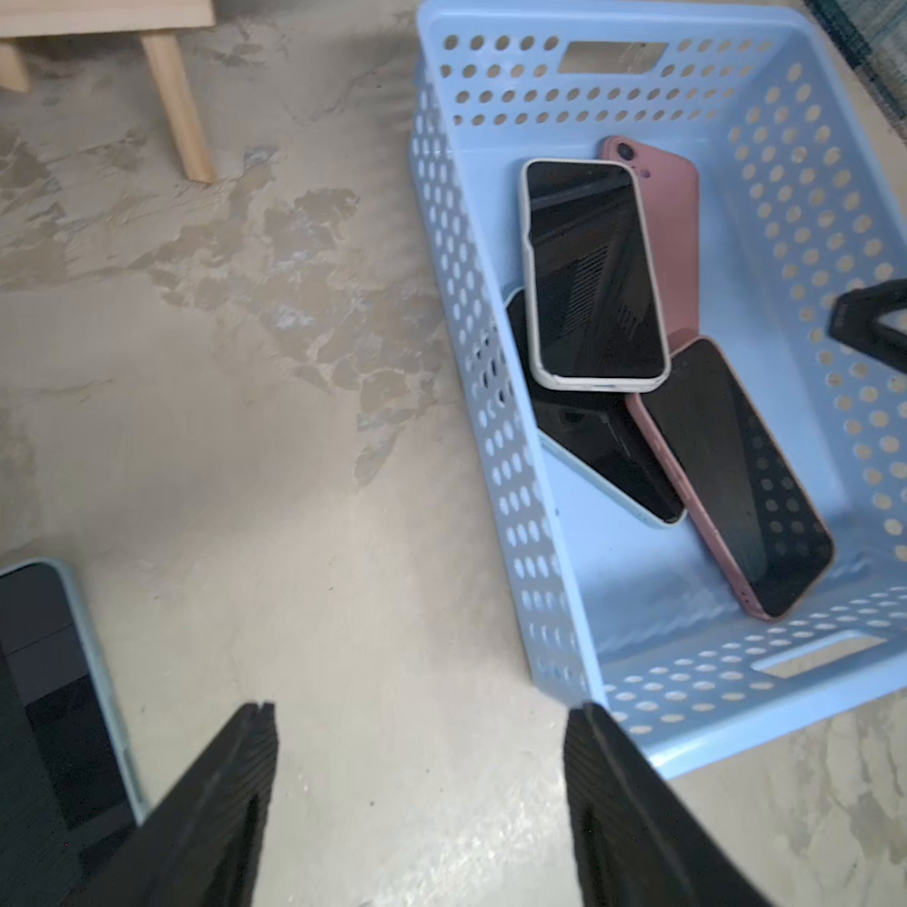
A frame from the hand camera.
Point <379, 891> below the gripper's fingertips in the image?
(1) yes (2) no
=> 1
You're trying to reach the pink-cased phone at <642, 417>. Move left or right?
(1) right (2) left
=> 1
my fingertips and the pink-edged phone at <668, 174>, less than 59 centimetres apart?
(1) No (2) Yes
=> 2
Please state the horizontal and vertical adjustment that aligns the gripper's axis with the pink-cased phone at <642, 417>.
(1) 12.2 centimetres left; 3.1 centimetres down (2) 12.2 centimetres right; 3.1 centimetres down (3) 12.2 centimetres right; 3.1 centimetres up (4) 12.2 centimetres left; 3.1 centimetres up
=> 2
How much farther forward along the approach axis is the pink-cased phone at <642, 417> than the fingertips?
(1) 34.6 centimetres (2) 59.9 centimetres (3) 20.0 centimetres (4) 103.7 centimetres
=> 3
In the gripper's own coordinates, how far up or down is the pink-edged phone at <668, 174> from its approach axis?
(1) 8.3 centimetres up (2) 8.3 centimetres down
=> 1
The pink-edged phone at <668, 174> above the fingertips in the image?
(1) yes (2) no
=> 1
